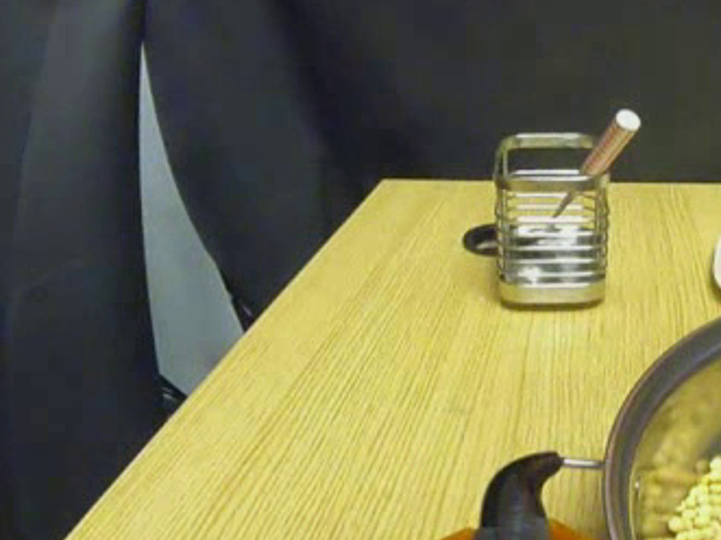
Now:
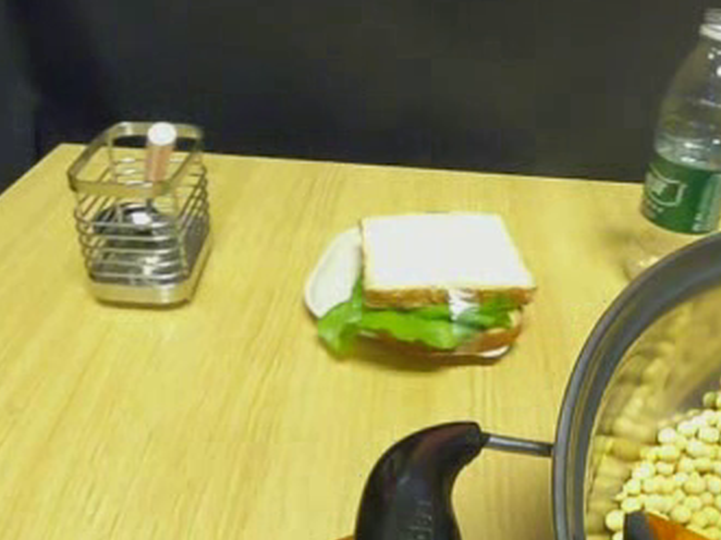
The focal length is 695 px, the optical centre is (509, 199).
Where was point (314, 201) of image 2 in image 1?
[672, 212]
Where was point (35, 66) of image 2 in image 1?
[317, 111]
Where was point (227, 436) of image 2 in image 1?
hidden
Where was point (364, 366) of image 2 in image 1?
out of view
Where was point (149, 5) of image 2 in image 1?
[457, 40]
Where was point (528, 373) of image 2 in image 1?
out of view
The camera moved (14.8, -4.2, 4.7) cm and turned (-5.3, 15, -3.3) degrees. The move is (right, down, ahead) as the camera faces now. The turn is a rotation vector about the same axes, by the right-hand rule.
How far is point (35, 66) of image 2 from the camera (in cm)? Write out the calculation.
Match in image 1: (317, 111)
Lens distortion: too large to triangulate
Depth by eye ~ 66.4 cm
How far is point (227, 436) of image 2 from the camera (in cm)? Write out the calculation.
Match in image 1: hidden, so can't triangulate
Depth by eye ~ 31.4 cm
